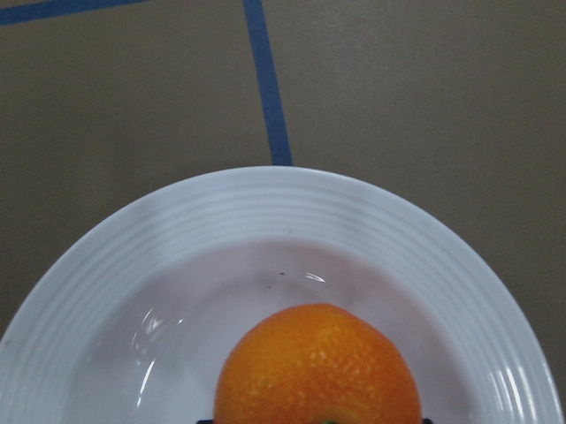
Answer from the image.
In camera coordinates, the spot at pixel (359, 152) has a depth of 21cm.
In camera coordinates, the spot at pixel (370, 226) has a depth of 16cm.
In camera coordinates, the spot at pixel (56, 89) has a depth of 21cm.
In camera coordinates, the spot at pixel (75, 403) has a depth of 16cm.
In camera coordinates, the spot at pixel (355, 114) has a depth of 21cm.
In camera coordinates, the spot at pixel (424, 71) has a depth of 21cm.
